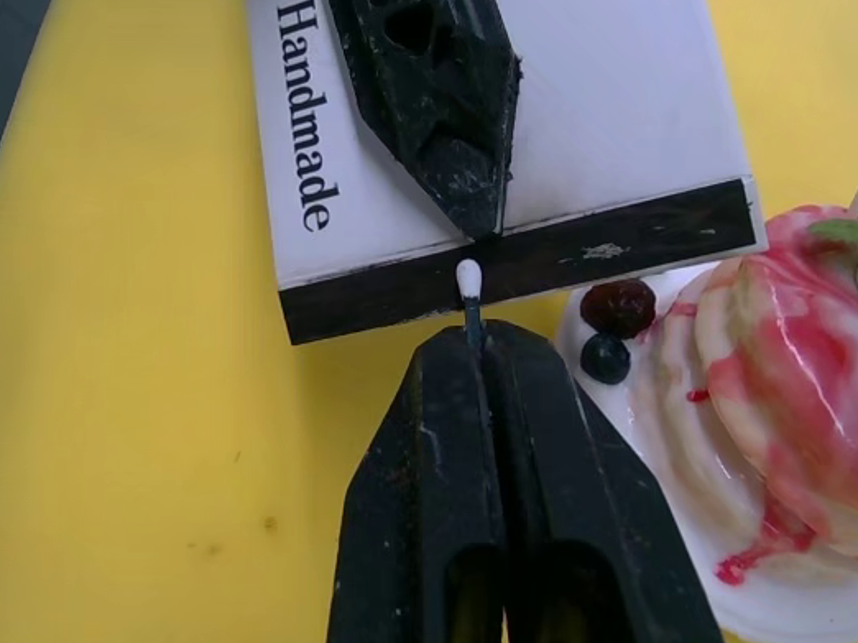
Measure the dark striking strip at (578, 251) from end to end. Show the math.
Real size ≈ 8.2 cm
Opposite edges: (286, 322), (749, 211)
Size in pixels = √((749 − 286)² + (322 − 211)²) = 476 px
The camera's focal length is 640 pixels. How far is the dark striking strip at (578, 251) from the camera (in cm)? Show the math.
Distance from the camera = focal length × real size ÷ size in pixels = 640 × 8.2 ÷ 476 = 11.0 cm
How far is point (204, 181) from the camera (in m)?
0.19
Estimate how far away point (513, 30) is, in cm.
11.7
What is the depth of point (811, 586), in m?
0.16
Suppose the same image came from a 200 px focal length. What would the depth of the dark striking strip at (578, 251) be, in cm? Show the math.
Distance from the camera = focal length × real size ÷ size in pixels = 200 × 8.2 ÷ 476 = 3.4 cm
